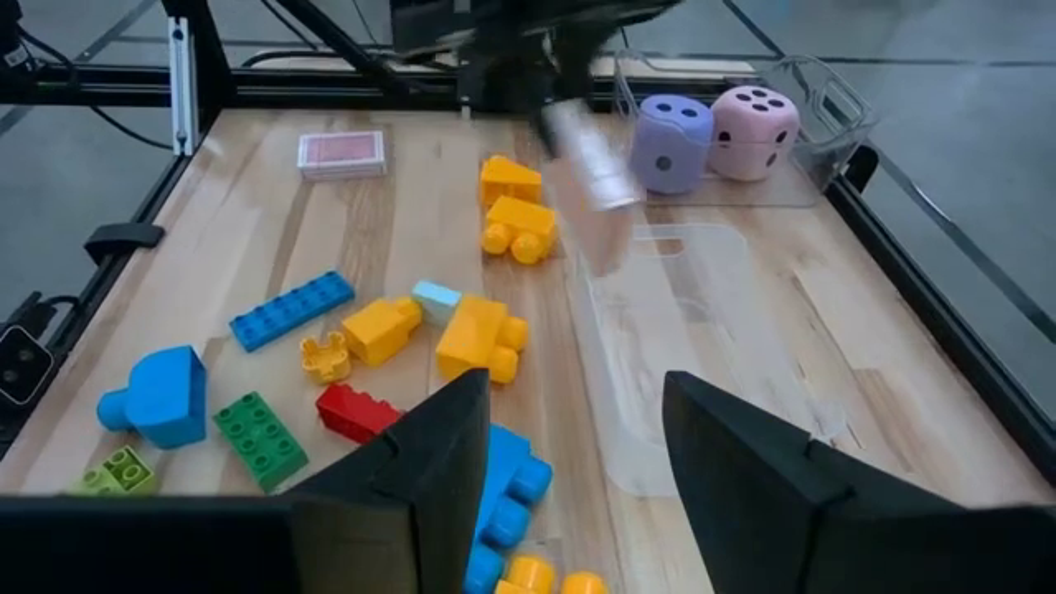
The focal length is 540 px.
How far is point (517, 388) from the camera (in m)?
0.42
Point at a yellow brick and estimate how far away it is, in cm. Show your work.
Position in the image: (380, 327)
Opposite edges: (350, 349), (418, 307)
Apparent span = √((418 - 350)² + (349 - 307)²) = 80 px
Real span ≈ 6.2 cm
Distance = focal length × real span / apparent span = 540 × 6.2 / 80 = 41.9 cm
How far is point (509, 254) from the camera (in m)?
0.52
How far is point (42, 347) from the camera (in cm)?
38.2
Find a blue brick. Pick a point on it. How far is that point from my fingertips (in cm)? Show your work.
Where the fingertips would meet: pixel (579, 391), depth ≈ 10.9 cm
Blue brick: pixel (302, 304), depth ≈ 44.7 cm
Forward = object depth - fingertip depth = 44.7 - 10.9 = 33.8 cm
Right of the fingertips ≈ -19.8 cm
Down from the fingertips ≈ -1.5 cm
Straight-line distance = √(forward² + right² + down²) = √(33.8² + (-19.8)² + (-1.5)²) = 39.2 cm
